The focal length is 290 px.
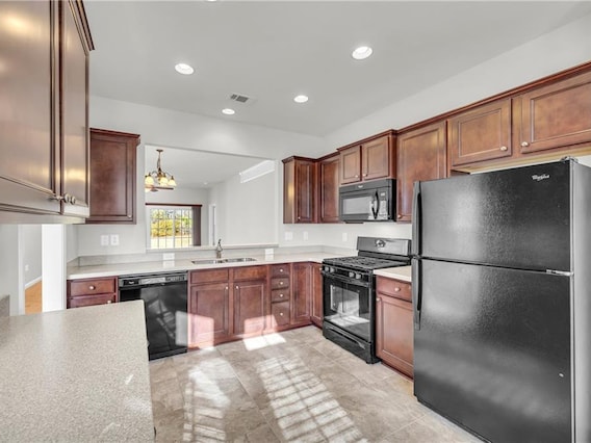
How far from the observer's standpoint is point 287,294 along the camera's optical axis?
364 centimetres

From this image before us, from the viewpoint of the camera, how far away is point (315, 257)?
385 centimetres

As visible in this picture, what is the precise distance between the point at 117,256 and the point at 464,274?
3308 mm

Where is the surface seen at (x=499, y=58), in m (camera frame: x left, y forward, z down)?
(-1.71, 2.55, -1.37)

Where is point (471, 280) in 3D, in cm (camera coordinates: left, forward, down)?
(-110, 189, 37)

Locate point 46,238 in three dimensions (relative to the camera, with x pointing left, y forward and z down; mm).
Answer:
(2085, 2364, 143)

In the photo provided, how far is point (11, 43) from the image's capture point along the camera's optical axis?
24.8 inches

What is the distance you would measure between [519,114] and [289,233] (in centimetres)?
293

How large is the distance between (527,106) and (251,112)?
8.85ft

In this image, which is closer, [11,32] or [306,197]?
[11,32]

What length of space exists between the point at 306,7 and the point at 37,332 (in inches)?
91.1

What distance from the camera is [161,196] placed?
543 cm

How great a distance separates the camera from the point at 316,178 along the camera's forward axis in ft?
13.8

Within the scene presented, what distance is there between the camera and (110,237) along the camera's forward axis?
315 centimetres

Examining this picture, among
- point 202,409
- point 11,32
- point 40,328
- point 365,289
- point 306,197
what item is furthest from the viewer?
point 306,197

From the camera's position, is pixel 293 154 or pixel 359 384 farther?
pixel 293 154

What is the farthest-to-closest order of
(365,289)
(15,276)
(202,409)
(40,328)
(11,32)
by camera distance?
(365,289) > (202,409) > (15,276) > (40,328) > (11,32)

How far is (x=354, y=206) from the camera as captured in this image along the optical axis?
3450 millimetres

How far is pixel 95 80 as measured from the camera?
2.74 metres

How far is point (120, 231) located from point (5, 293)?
1.89 m

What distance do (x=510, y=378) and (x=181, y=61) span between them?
3.25 m

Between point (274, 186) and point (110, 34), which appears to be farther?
point (274, 186)

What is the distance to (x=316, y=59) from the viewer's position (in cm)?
253
